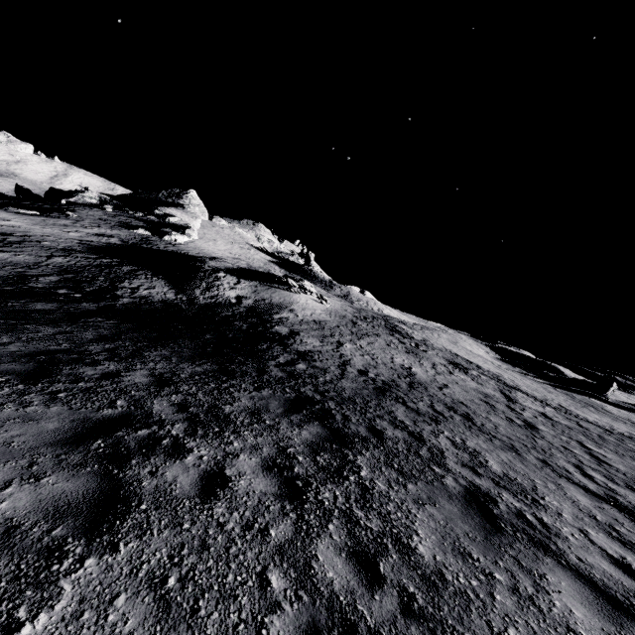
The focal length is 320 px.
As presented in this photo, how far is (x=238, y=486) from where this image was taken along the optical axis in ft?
13.3

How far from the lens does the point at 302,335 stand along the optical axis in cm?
1850

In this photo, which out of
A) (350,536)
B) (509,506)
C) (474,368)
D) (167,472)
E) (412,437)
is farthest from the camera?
(474,368)

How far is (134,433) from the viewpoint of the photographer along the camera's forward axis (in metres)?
4.68

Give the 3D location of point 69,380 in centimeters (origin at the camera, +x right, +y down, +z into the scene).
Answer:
(-463, 118, 594)

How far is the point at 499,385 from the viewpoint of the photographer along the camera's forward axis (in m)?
20.4

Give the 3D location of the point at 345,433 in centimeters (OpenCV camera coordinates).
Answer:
(60, 243, 668)

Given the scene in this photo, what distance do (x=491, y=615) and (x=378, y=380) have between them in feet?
31.8

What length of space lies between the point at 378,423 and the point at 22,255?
25059 millimetres

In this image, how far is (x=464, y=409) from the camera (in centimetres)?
1167

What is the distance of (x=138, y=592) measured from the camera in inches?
96.7

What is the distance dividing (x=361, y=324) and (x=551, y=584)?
24.5m

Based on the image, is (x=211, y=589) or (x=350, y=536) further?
(x=350, y=536)

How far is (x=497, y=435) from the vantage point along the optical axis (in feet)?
31.3

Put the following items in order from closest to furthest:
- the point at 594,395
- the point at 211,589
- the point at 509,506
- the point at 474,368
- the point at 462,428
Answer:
the point at 211,589 → the point at 509,506 → the point at 462,428 → the point at 474,368 → the point at 594,395

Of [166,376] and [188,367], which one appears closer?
[166,376]

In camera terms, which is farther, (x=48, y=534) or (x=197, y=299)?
(x=197, y=299)

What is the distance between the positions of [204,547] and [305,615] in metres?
1.09

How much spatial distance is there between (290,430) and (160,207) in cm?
6406

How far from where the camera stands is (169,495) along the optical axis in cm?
358

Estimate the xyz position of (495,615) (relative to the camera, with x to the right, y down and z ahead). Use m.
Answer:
(1.73, 2.89, 3.08)

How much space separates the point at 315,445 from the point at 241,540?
265cm

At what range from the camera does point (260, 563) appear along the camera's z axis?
3.00m
